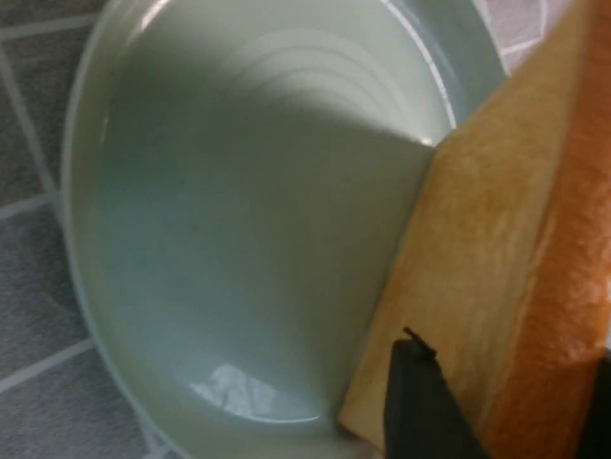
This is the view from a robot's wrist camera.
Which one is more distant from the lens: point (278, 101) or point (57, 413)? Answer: point (278, 101)
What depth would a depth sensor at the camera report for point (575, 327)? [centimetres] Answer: 10.2 centimetres
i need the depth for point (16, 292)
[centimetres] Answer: 12.4 centimetres
